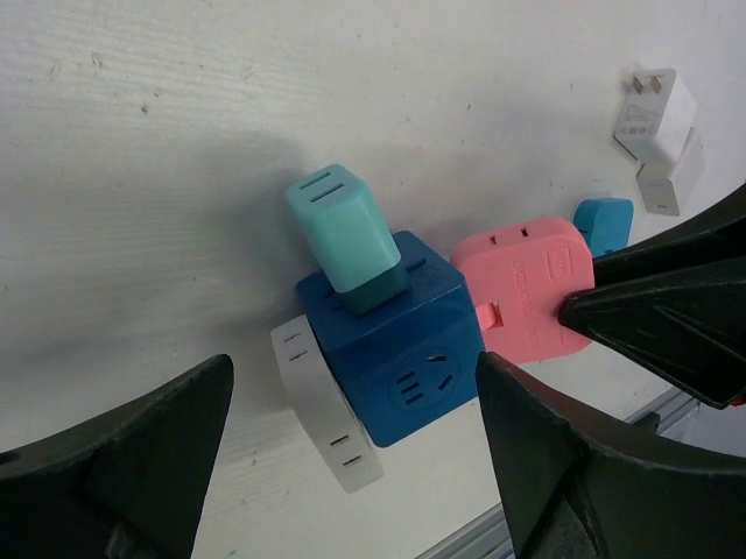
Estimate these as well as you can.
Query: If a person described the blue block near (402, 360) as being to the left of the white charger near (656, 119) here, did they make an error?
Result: no
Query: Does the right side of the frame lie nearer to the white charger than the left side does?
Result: yes
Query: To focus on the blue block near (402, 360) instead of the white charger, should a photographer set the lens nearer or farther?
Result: nearer
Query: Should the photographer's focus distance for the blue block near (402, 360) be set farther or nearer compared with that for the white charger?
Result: nearer
